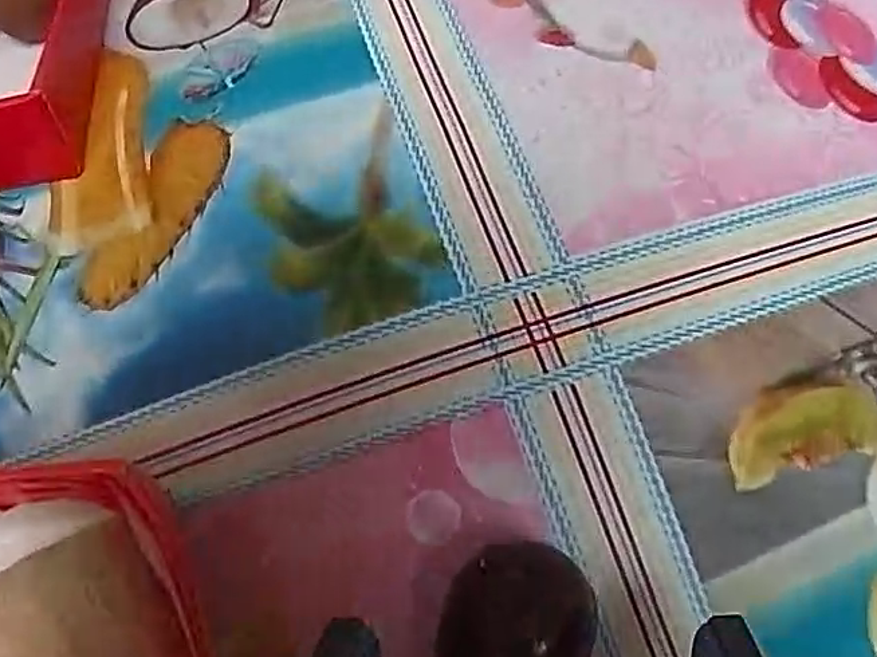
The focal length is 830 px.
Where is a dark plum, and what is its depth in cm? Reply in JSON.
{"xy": [519, 612], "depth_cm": 12.1}
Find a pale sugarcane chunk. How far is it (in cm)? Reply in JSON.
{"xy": [73, 630], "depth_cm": 10.0}
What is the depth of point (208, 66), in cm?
16.5
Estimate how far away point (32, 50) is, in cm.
15.6
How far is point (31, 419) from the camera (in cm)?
14.1
